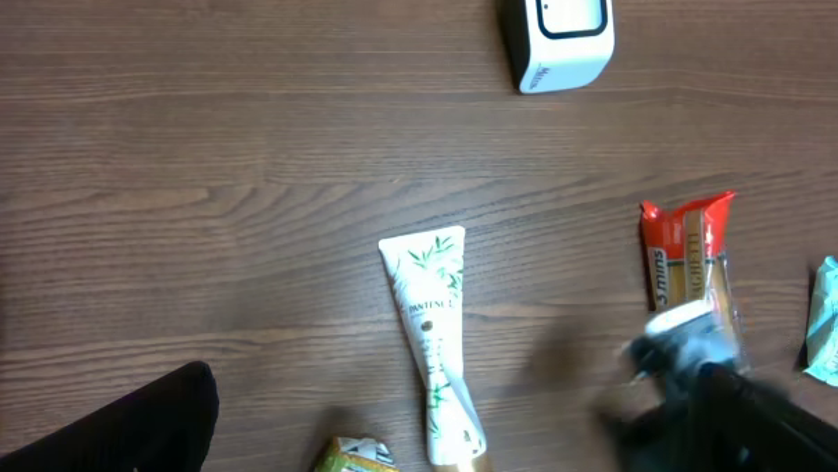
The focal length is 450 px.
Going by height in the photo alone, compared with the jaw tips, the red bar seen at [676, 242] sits higher.
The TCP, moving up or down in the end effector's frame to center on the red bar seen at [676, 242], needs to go 11.8 cm down.
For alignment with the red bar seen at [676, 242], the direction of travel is right.
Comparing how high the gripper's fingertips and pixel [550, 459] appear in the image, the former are higher.
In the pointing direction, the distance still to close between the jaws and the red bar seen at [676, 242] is 29.1 cm.
